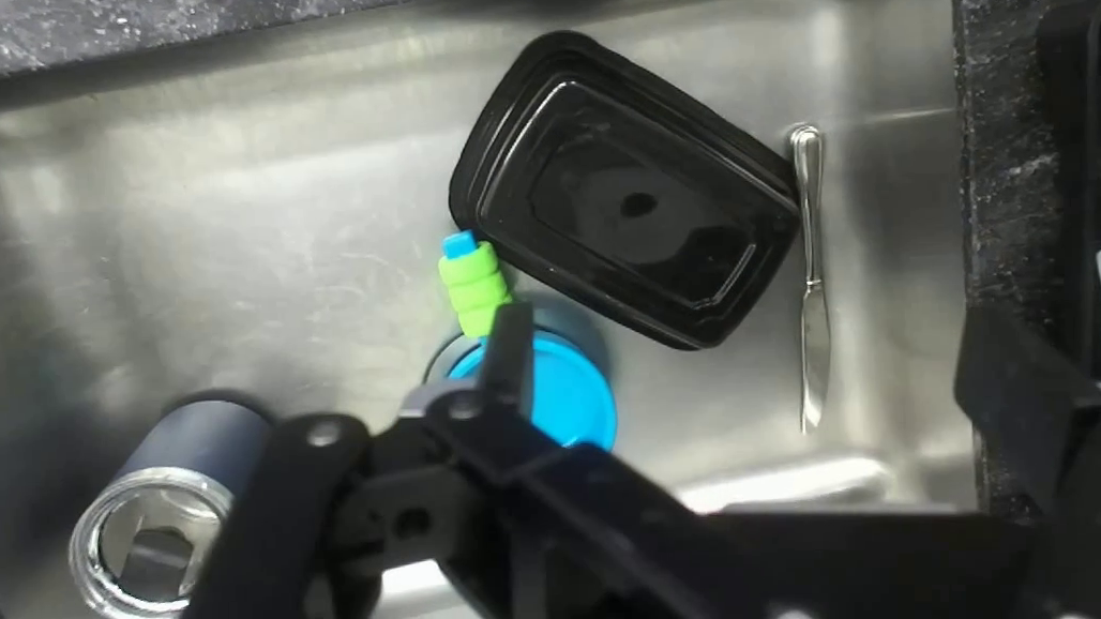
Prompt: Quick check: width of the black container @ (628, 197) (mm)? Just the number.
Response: 144

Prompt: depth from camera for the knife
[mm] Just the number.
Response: 514

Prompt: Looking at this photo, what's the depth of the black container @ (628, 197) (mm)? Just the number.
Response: 466

